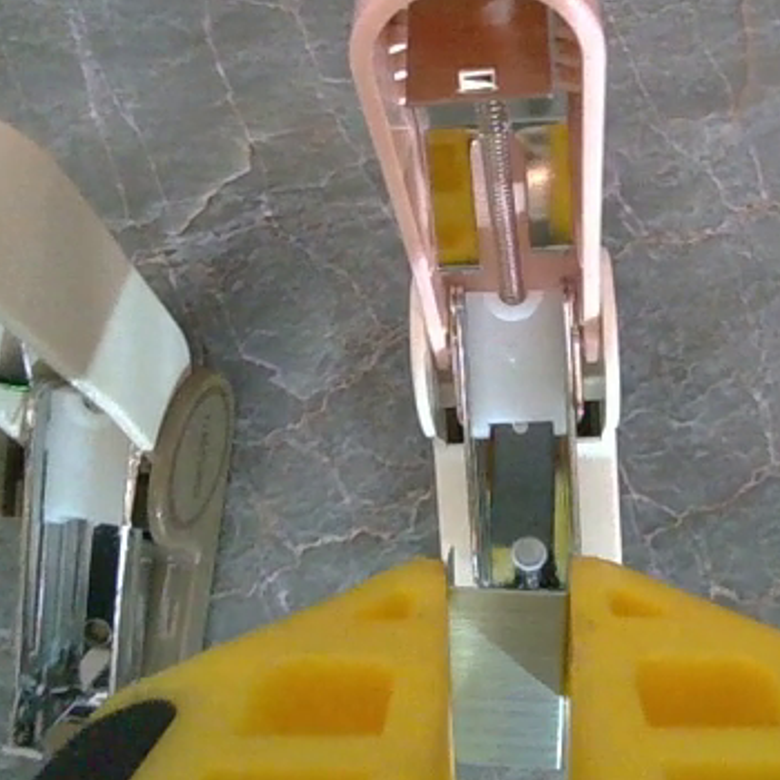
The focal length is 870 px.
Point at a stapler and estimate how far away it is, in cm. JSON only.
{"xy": [478, 39], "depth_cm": 7.6}
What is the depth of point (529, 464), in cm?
12.0
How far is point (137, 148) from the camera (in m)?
0.14
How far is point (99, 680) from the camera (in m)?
0.13
